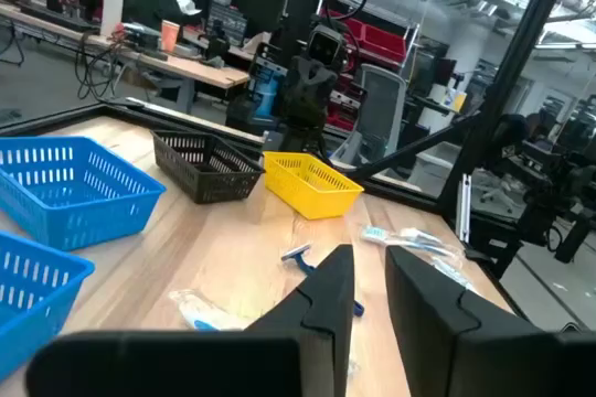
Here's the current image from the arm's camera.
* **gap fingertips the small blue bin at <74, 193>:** 434 mm
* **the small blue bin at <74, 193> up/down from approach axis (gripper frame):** 74 mm down
